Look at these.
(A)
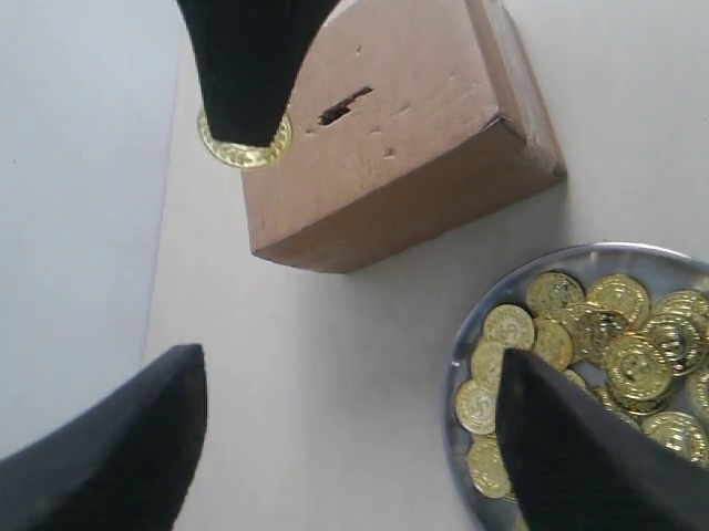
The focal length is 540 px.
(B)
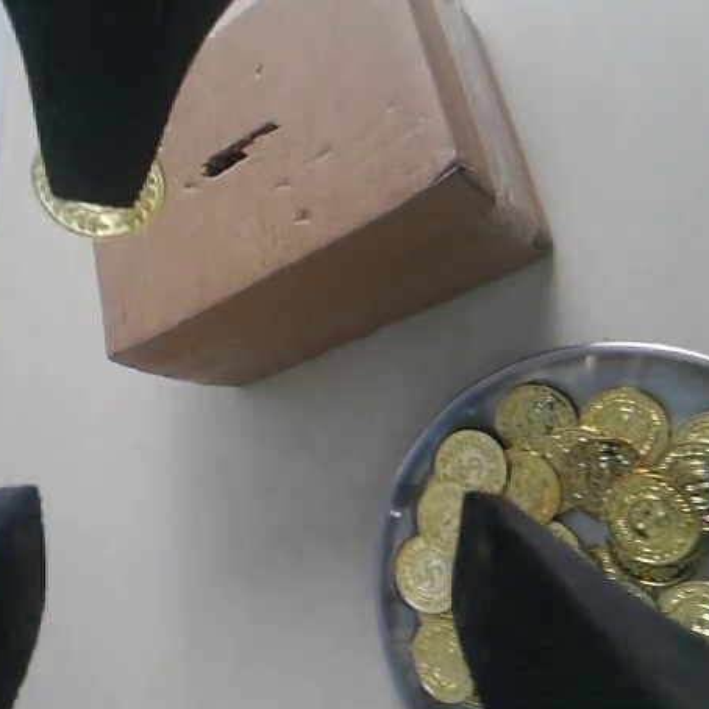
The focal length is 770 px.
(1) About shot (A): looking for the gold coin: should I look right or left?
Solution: Right
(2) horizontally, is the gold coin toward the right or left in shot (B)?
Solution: Right
